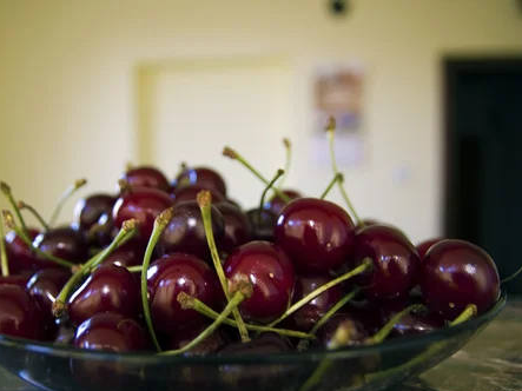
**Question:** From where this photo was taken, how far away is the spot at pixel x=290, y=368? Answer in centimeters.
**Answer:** Estimated at 22.6 centimeters.

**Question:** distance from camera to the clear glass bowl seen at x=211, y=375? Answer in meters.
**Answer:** About 0.227 meters from the camera.

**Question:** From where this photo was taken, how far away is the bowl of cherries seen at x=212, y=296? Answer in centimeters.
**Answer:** The bowl of cherries seen at x=212, y=296 sits about 26.3 centimeters away.

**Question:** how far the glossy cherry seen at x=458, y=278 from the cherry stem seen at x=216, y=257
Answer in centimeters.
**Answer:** My estimate is 8.1 centimeters.

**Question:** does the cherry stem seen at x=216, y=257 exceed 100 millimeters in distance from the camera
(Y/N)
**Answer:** Y

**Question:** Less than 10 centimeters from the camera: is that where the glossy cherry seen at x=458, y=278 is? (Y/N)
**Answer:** N

